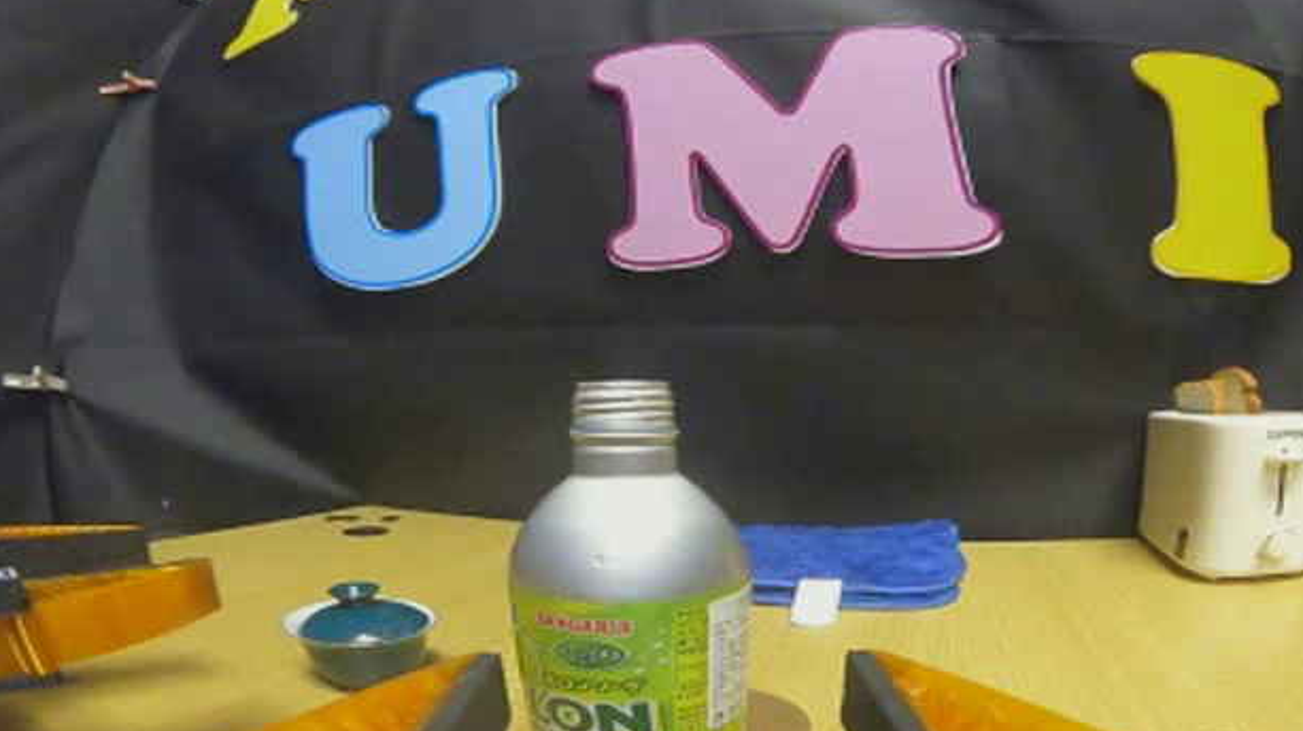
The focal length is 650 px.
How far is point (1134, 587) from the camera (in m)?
0.436
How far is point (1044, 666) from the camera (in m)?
0.344
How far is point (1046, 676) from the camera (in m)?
0.331
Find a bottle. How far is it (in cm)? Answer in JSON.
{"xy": [630, 634], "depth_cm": 17.9}
